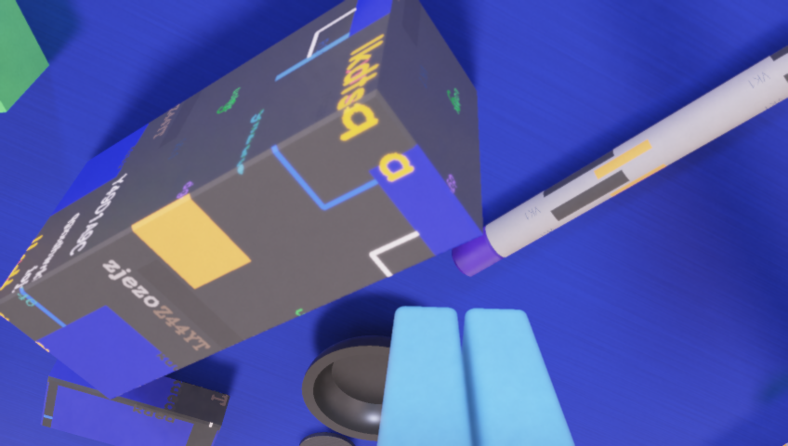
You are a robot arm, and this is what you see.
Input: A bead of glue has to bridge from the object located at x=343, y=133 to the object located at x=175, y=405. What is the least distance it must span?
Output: 6.4 centimeters.
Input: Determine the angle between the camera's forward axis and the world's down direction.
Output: 39°.
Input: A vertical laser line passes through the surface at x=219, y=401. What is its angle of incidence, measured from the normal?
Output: 90°.
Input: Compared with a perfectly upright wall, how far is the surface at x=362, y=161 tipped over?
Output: 90°.
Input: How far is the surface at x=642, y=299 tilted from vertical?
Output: 90°.
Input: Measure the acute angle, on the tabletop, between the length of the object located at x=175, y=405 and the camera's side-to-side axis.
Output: 22°.
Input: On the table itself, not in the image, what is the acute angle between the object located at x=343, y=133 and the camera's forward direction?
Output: 52°.
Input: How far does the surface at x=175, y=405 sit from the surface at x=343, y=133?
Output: 17.2 centimeters.
